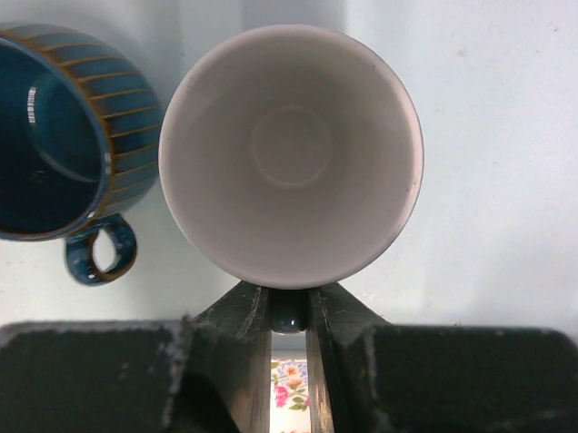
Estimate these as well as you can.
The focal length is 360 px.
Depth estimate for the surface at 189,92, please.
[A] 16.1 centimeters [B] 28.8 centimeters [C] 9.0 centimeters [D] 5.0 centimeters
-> C
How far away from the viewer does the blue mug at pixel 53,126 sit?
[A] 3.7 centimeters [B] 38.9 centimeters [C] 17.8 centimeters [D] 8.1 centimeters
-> C
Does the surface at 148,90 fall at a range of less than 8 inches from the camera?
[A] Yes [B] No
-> A
